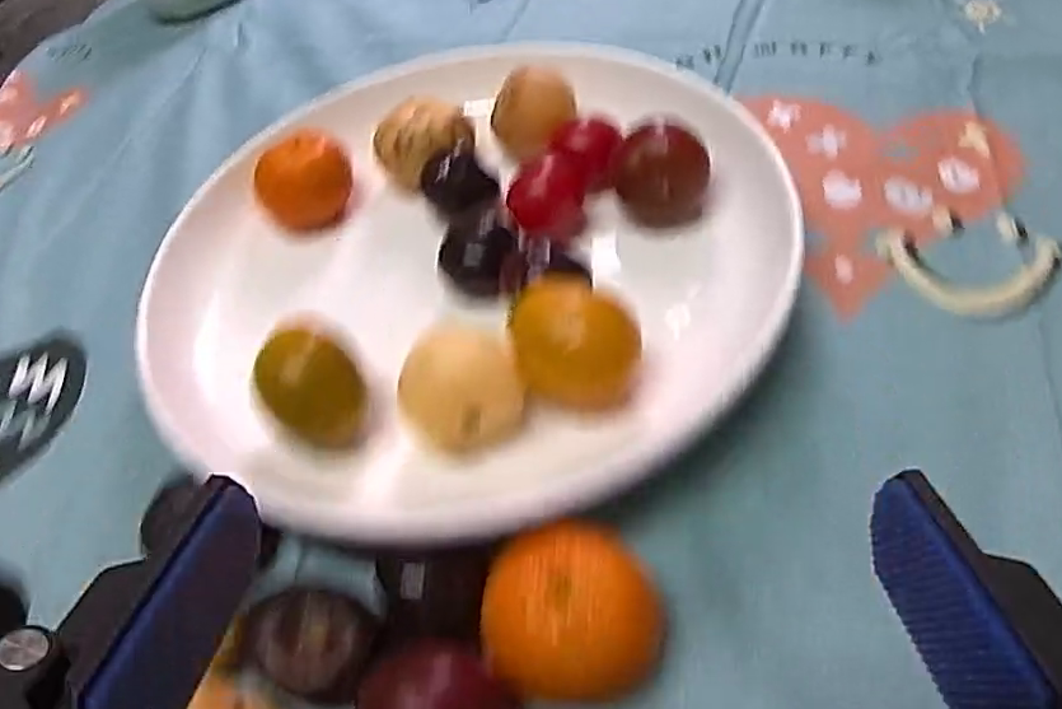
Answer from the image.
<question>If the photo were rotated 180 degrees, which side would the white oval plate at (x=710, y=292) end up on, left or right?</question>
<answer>left</answer>
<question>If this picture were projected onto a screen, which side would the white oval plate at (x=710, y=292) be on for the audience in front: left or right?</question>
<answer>right</answer>
